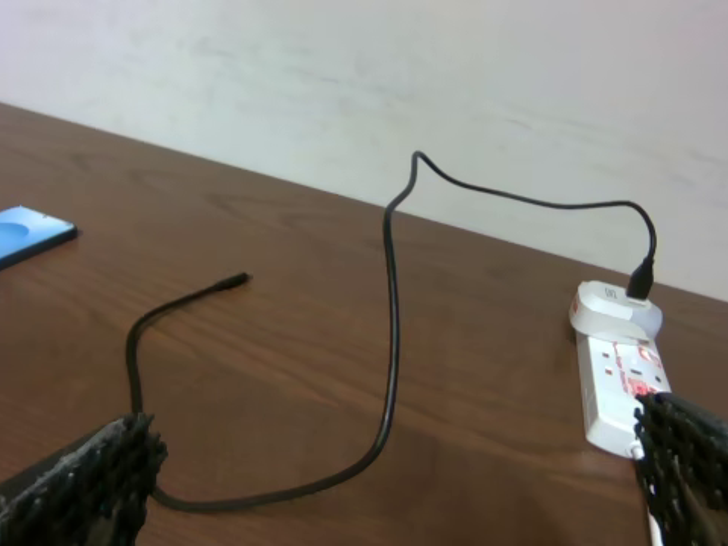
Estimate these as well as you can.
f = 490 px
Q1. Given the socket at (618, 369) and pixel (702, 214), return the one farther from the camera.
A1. Probably pixel (702, 214).

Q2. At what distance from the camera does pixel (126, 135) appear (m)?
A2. That's 0.710 m.

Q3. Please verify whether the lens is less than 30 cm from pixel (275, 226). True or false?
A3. False.

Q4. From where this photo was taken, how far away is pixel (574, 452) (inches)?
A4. Pixel (574, 452) sits about 13.0 in away.

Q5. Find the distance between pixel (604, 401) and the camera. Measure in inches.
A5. That's 13.5 in.

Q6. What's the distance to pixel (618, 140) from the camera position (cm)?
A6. Close to 53.1 cm.

